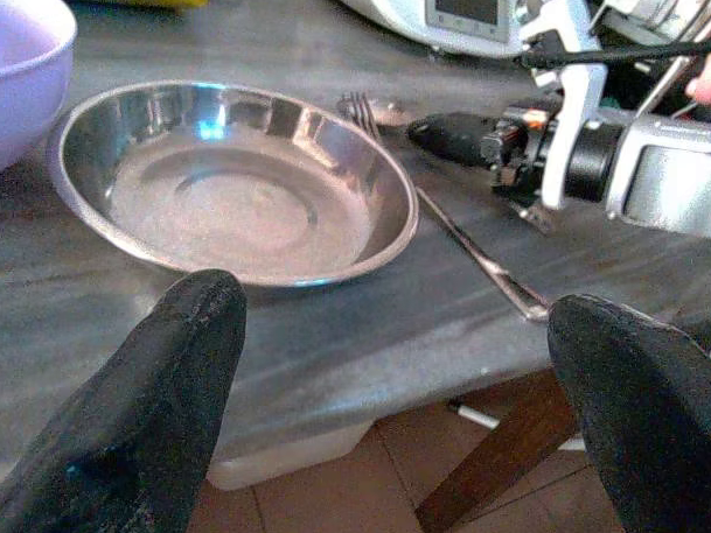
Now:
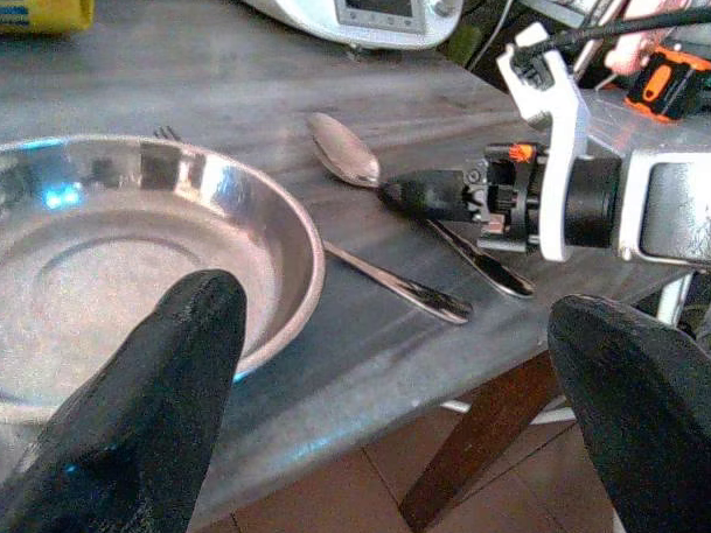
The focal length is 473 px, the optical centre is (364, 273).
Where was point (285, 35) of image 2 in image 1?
[372, 32]
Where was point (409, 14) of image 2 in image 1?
[494, 22]
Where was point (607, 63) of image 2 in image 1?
[688, 91]
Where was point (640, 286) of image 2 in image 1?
[707, 303]
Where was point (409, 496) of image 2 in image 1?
[427, 500]
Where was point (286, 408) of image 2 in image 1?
[368, 354]
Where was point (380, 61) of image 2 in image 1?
[459, 65]
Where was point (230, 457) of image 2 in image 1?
[318, 386]
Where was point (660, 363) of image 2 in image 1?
on the gripper
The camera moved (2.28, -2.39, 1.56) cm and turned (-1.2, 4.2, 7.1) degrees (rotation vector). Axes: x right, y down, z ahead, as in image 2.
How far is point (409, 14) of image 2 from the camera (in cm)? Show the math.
Same point in image 1: (494, 22)
Lens distortion: small
Without the rotation = (494, 22) rotated by (1.2, -4.2, -7.1) degrees = (426, 1)
Disparity in x = 426 − 409 = 17 px
Pixels from centre = 426 − 364 = 62 px
Depth = (focal length × move right − pixels from centre × move ahead) ÷ disparity = (473 × 2.28 − 62 × 1.56) ÷ 17 = (1078.44 − 96.72) ÷ 17 = 981.72 ÷ 17 = 57.7 cm
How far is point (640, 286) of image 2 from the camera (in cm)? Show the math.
Same point in image 1: (707, 303)
Lens distortion: small
Without the rotation = (707, 303) rotated by (1.2, -4.2, -7.1) degrees = (657, 253)
Disparity in y = 253 − 286 = -33 px
Pixels from centre = 253 − 273 = -20 px
Depth = (focal length × move down − pixels from centre × move ahead) ÷ disparity = (473 × (-2.39) − (-20) × 1.56) ÷ (-33) = (-1130.47 − (-31.2)) ÷ (-33) = -1099.27 ÷ (-33) = 33.3 cm
